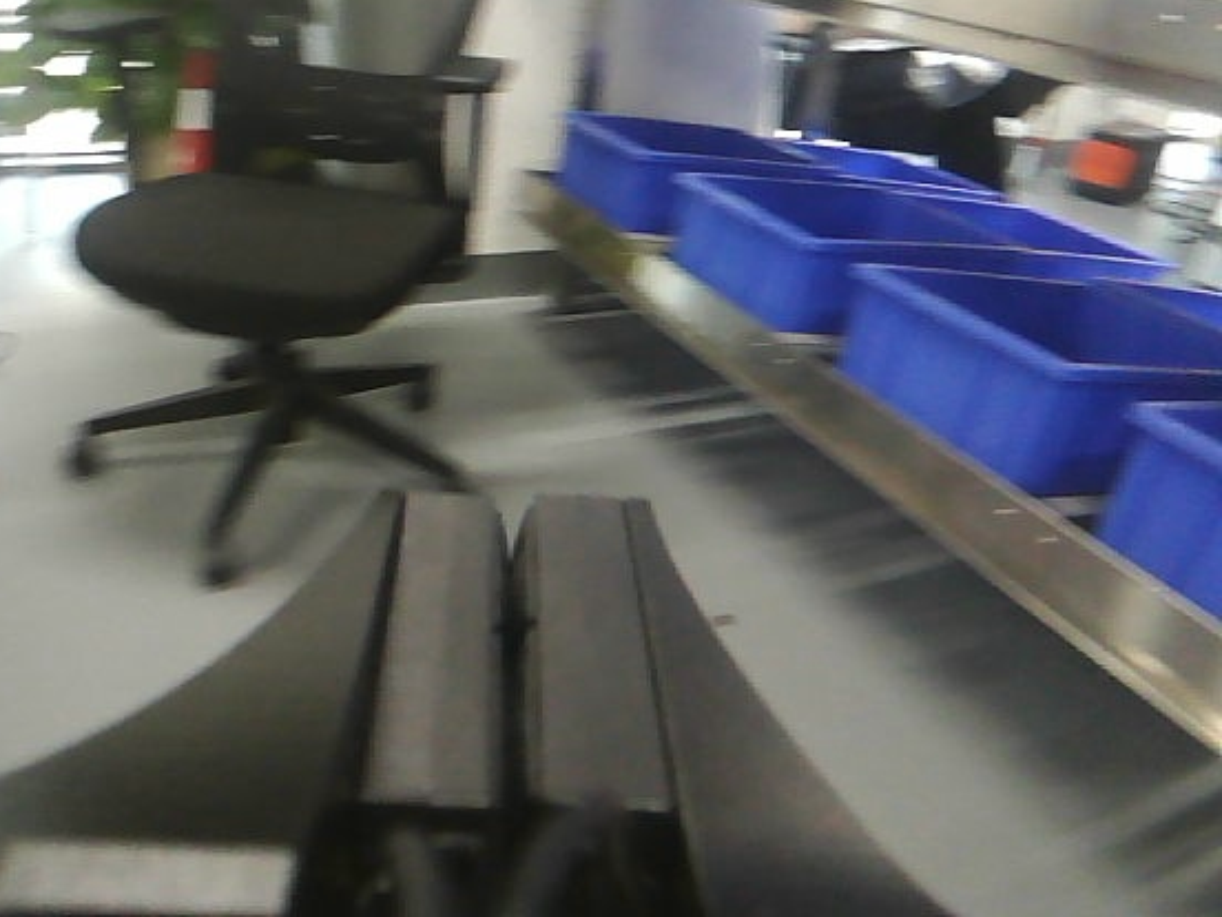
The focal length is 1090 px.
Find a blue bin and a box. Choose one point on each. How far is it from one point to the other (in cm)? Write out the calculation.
Blue bin: pixel (1023, 373), depth ≈ 129.8 cm
Box: pixel (1161, 519), depth ≈ 114.9 cm
Gap in the image plane ≈ 16.3 cm
Depth gap = 129.8 - 114.9 = 14.9 cm
Total distance = √(gap in the image plane² + depth gap²) = √(16.3² + 14.9²) = 22.1 cm
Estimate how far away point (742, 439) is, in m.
2.075
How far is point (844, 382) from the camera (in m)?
1.518
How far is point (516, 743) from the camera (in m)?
0.081
